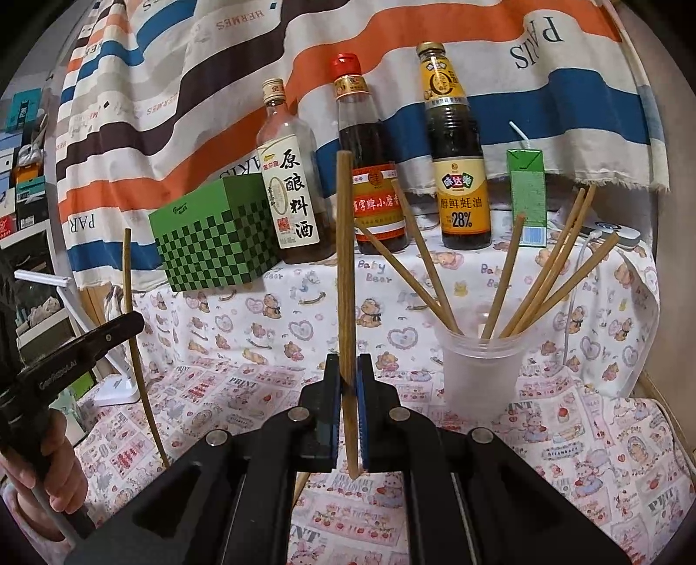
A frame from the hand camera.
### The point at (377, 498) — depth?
171 millimeters

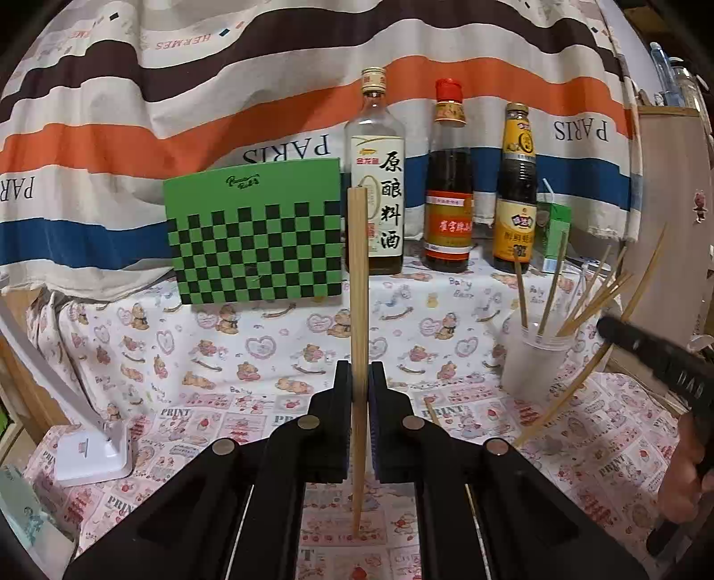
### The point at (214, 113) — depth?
233 millimeters

